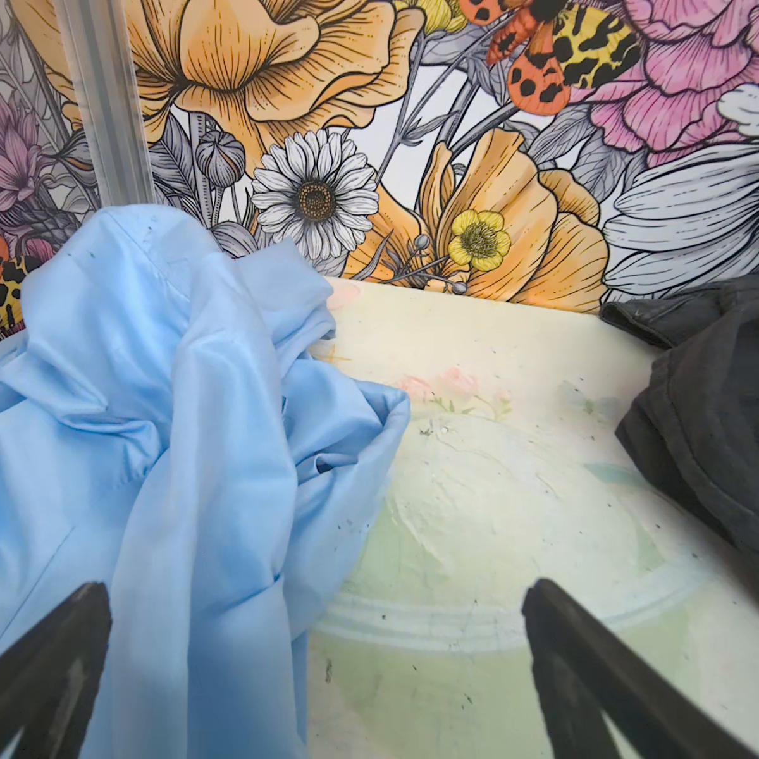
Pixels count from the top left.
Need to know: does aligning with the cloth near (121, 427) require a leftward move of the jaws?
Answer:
Yes
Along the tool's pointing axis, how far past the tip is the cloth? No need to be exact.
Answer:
9 centimeters
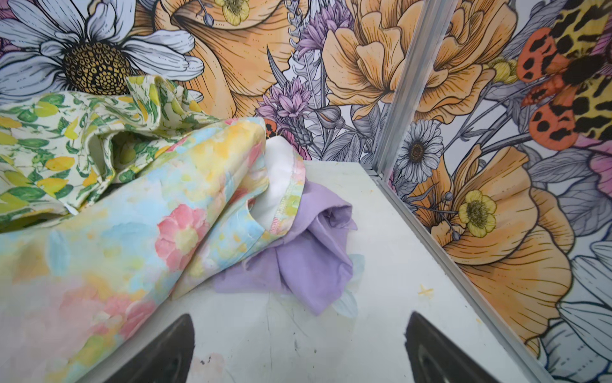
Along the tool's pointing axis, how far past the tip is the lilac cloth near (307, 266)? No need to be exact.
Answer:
9 centimeters
